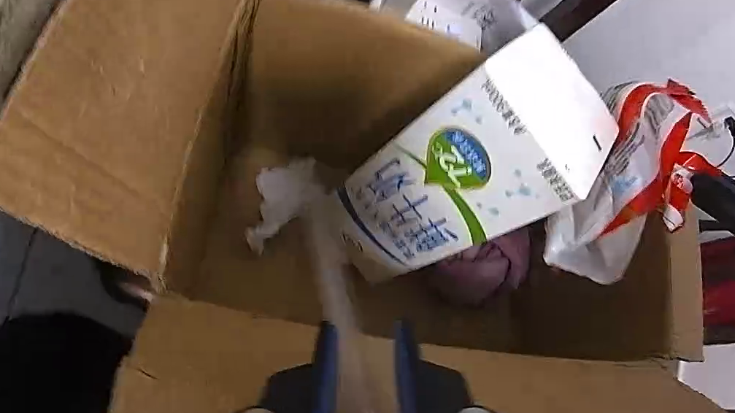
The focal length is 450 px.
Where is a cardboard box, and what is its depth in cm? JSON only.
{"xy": [168, 82], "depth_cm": 14.6}
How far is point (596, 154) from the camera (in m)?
0.176
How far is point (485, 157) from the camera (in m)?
0.195
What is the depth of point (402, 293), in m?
0.370
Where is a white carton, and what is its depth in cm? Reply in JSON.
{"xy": [517, 141], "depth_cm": 17.8}
